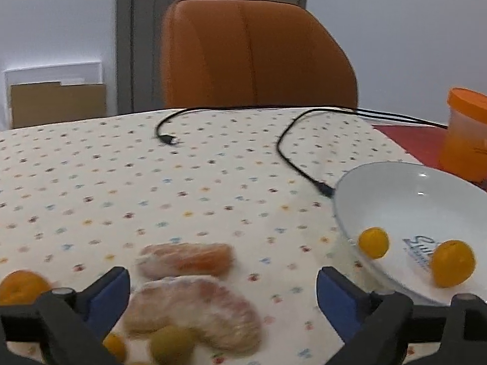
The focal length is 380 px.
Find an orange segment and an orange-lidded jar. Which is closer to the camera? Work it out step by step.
Orange segment: at (187, 259), depth ≈ 25.5 cm
Orange-lidded jar: at (476, 133), depth ≈ 40.3 cm
Comparison: 25.5 < 40.3
Closer to the camera: orange segment
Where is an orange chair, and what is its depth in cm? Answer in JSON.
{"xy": [255, 55], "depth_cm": 72.1}
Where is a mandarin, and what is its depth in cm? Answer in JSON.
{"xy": [20, 285], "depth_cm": 19.6}
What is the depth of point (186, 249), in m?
0.262
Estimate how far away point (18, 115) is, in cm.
148.8
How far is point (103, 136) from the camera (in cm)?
45.4
